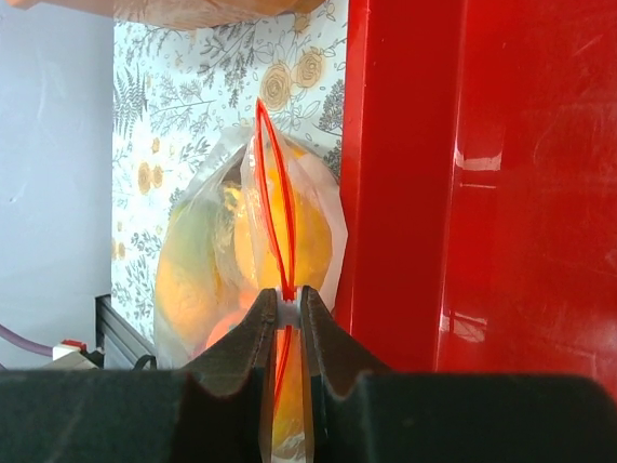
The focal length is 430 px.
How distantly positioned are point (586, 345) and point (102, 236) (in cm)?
67.5

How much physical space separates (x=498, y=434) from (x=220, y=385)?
0.154ft

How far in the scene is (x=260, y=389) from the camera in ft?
0.251

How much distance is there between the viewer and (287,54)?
1.127 feet

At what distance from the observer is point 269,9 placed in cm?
29.5

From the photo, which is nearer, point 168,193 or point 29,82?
point 168,193

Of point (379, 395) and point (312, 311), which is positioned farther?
point (312, 311)

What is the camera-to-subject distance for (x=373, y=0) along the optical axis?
0.632 ft

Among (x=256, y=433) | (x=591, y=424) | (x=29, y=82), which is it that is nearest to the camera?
(x=591, y=424)

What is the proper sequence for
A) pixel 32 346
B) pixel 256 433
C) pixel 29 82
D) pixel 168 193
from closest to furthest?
1. pixel 256 433
2. pixel 32 346
3. pixel 168 193
4. pixel 29 82

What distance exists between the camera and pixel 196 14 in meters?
0.319

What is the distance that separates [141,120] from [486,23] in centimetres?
45.3

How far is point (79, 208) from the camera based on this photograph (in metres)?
0.650

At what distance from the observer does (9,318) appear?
2.023 feet

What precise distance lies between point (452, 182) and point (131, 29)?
19.79 inches

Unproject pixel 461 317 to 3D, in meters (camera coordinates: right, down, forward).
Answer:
(0.088, 0.050, 0.246)

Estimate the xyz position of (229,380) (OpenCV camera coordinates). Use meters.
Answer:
(-0.013, 0.025, 0.071)

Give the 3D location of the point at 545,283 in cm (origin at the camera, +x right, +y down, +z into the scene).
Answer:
(11.8, 2.6, 21.4)

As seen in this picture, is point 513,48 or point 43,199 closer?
point 513,48

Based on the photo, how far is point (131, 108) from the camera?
573 millimetres

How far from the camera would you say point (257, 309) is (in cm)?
11.9

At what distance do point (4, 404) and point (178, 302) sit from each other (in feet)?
0.904

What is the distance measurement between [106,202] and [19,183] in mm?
123
